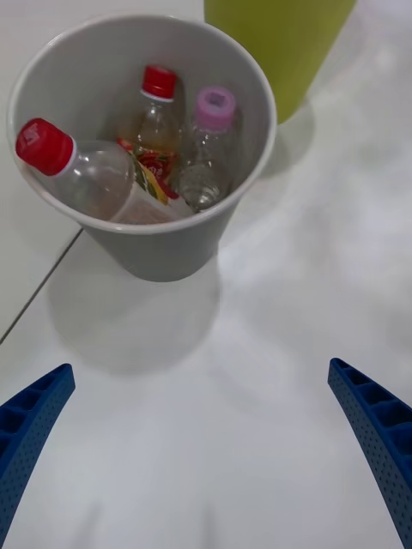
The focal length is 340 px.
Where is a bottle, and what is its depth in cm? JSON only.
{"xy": [209, 155], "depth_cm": 31.2}
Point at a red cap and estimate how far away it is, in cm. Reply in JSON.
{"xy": [43, 146], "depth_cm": 21.6}
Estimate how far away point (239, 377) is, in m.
0.426
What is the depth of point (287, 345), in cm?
44.0
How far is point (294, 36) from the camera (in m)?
0.369
